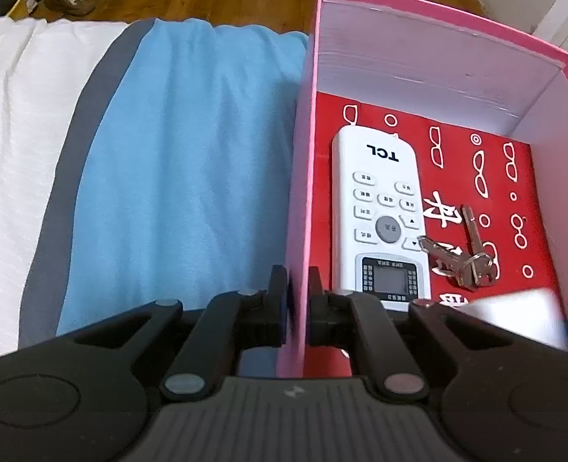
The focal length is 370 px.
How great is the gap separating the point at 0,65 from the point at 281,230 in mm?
309

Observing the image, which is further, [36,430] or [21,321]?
[21,321]

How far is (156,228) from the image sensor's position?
0.742 feet

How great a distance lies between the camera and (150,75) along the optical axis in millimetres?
274

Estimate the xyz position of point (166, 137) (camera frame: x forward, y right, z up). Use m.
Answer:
(0.253, -0.085, 0.065)

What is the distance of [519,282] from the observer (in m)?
0.224

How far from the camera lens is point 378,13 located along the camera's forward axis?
8.05 inches

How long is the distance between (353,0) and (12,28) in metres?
0.359

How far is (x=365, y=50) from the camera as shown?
9.07 inches

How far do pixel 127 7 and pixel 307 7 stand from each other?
1.810ft

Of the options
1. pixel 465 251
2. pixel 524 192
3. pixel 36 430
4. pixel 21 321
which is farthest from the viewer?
pixel 524 192

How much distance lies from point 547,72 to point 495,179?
0.096m

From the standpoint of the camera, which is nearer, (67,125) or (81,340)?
(81,340)

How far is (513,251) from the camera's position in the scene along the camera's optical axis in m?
0.233

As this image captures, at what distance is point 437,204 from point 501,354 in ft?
0.612

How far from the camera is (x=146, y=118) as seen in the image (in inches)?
10.08

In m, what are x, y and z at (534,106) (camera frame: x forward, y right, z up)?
(0.247, 0.208, 0.097)

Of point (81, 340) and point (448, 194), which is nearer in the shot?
point (81, 340)

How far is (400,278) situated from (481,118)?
17.4 centimetres

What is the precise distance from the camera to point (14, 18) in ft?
1.822

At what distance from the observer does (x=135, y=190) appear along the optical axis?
0.233 m

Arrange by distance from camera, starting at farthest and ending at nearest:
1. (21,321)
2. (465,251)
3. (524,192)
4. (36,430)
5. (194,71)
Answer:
(194,71), (524,192), (465,251), (21,321), (36,430)

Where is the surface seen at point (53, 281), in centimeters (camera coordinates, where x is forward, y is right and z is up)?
(20.0, -14.3, -3.5)
